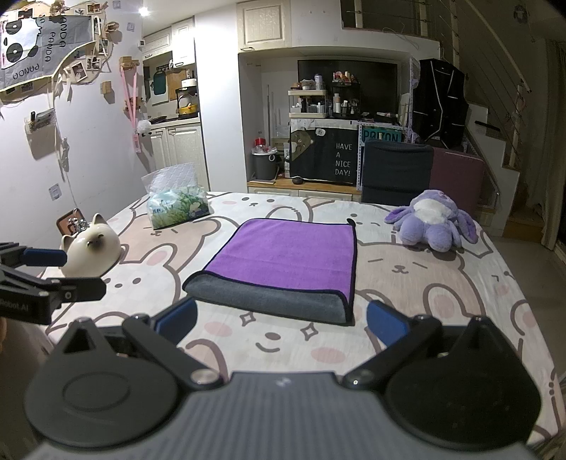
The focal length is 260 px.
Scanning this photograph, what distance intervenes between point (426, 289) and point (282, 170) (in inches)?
90.38

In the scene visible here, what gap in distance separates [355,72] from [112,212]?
2.291 m

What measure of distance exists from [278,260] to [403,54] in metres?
2.075

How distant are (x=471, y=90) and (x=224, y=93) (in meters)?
2.134

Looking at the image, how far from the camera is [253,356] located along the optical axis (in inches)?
13.76

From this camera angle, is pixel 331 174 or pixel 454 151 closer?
pixel 454 151

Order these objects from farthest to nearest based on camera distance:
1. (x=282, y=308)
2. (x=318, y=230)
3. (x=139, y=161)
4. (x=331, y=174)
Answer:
(x=331, y=174) → (x=139, y=161) → (x=318, y=230) → (x=282, y=308)

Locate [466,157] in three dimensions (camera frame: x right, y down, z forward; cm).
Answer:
(137.7, -61.8, 155.4)

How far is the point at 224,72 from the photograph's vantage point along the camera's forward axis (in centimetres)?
195.0

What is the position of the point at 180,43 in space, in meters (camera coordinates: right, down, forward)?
(-0.990, -1.900, 1.879)

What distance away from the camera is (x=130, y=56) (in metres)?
0.905

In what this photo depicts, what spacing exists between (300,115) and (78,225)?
204.6 cm

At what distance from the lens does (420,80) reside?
5.048ft

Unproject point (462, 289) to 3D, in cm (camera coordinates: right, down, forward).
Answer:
(35.9, 9.9, 43.3)

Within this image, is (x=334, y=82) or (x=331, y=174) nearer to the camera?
(x=334, y=82)

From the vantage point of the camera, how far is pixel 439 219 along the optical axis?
54.7 cm

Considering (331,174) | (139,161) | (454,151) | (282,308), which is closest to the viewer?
(282,308)

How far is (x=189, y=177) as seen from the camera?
0.720m

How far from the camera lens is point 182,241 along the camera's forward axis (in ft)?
2.077

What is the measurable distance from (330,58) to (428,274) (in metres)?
2.366

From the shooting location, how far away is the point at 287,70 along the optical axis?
2.222m

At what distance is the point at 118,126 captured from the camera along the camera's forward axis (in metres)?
1.019

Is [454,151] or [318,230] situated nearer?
[318,230]
